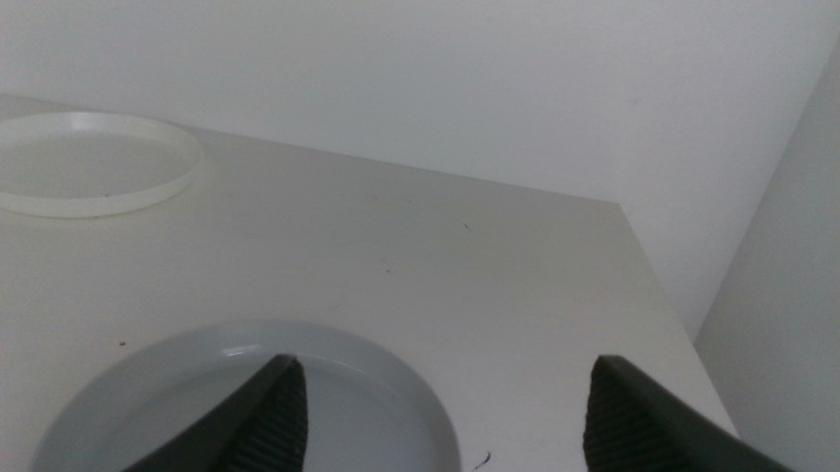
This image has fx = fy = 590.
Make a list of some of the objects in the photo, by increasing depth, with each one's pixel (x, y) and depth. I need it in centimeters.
white round tray: [369, 411]; 32.0 cm
white round tray: [59, 164]; 52.2 cm

